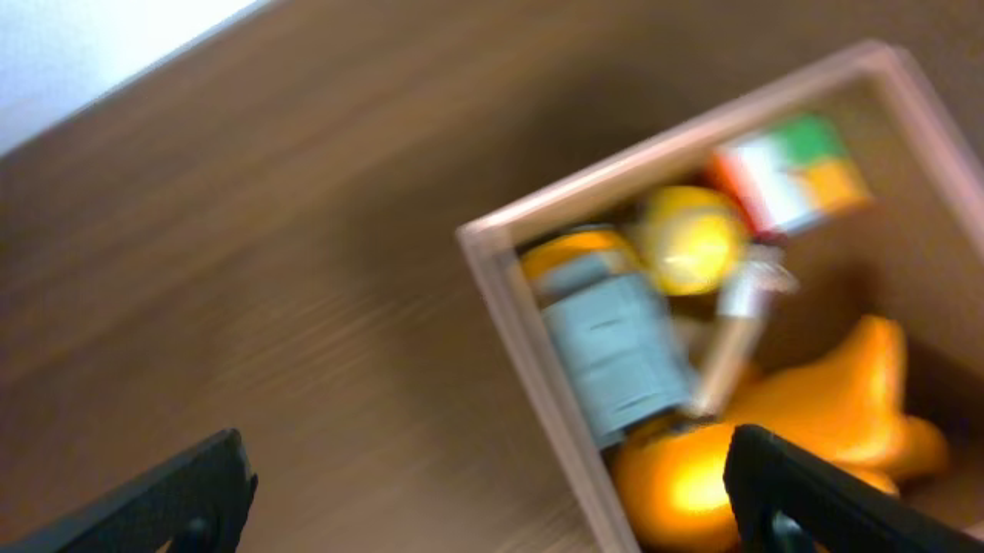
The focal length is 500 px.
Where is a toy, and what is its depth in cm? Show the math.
Location: (692, 229)
Edge pixels: (638, 240), (746, 240)
Apparent span = 746 - 638 = 108 px
Physical span ≈ 5.1 cm
Distance = focal length × physical span / apparent span = 500 × 5.1 / 108 = 23.6 cm
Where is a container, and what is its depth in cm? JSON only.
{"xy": [889, 263], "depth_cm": 24.4}
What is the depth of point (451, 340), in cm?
30.1
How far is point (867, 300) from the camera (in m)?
0.261
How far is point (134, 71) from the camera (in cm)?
33.8
